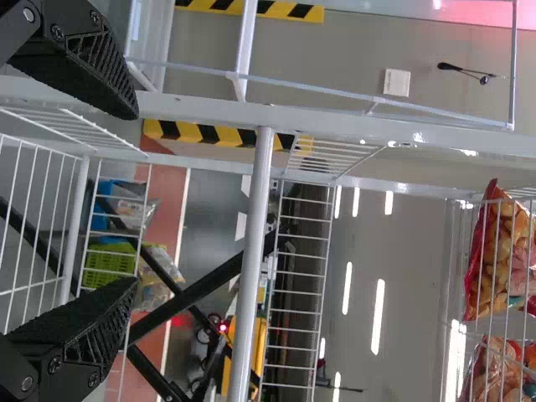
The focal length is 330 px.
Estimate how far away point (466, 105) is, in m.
1.50
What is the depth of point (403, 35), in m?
1.54
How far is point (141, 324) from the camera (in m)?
0.62
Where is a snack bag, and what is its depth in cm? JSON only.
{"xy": [512, 213], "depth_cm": 34.9}
